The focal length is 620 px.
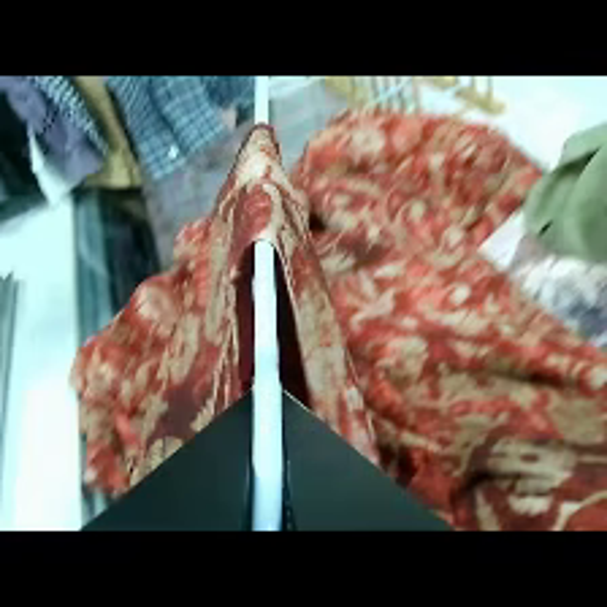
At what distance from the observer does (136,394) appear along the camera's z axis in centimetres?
56.9

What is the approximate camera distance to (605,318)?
0.566 metres

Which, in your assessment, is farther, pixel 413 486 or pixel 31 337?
pixel 31 337

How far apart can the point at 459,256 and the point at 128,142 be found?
0.641m

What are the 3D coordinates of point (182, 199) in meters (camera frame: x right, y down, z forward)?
(-0.127, -0.216, 0.985)

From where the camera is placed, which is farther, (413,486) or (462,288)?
(462,288)

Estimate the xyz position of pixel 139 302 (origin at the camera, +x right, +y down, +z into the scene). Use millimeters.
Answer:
(-143, -38, 717)

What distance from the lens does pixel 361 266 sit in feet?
2.113

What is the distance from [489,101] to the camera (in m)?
0.896

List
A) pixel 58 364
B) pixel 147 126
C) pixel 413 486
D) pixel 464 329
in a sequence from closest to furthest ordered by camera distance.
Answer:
1. pixel 413 486
2. pixel 464 329
3. pixel 58 364
4. pixel 147 126

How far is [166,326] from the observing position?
69.6 cm

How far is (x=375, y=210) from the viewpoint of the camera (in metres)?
0.721

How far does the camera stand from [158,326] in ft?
2.299

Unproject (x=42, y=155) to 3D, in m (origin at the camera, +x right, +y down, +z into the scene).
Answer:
(-0.366, -0.297, 1.030)

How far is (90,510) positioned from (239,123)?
0.801 m

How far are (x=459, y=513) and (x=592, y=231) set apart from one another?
330 millimetres

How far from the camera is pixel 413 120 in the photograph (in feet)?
2.730

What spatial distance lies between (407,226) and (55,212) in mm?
635

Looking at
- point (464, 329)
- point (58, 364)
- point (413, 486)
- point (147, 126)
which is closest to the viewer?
point (413, 486)

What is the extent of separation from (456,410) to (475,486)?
6.8cm

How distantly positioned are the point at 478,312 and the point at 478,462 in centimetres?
19.1

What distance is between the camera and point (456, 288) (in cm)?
57.9

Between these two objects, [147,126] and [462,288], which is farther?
[147,126]
